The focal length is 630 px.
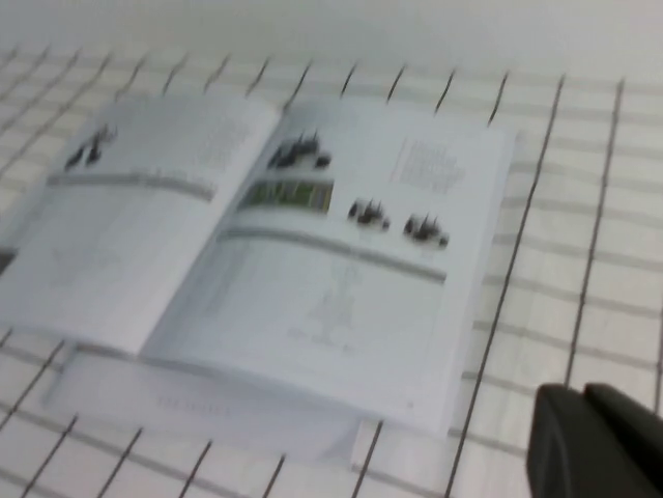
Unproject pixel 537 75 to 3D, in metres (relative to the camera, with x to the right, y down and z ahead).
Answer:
(0.185, -0.167, 0.565)

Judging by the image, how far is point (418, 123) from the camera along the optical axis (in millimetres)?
539

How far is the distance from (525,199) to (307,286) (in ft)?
0.600

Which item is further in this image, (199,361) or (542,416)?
(199,361)

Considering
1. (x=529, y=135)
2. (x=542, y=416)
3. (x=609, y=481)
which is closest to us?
(x=609, y=481)

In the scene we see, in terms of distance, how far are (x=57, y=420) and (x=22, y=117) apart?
370mm

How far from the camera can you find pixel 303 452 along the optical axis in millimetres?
373

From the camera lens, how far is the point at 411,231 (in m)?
0.453

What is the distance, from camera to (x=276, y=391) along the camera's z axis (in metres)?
0.387

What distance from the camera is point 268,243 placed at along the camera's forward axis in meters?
0.451

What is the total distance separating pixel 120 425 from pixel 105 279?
122 millimetres

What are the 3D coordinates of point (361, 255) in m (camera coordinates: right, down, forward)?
(0.022, -0.005, 0.438)

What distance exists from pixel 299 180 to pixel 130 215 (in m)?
0.142

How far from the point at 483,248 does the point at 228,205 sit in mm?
205

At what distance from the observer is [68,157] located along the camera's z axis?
0.585m

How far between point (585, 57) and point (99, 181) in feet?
1.410

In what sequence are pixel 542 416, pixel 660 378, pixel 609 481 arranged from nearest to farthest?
pixel 609 481 < pixel 542 416 < pixel 660 378

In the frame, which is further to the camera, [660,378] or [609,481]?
[660,378]

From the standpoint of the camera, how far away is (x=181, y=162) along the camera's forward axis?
0.545 meters

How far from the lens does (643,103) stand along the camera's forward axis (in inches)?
20.51

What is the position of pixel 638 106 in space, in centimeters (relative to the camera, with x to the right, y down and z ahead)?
(25.3, -12.8, 52.0)

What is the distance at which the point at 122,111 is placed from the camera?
2.017 ft

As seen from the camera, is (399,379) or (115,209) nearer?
(399,379)
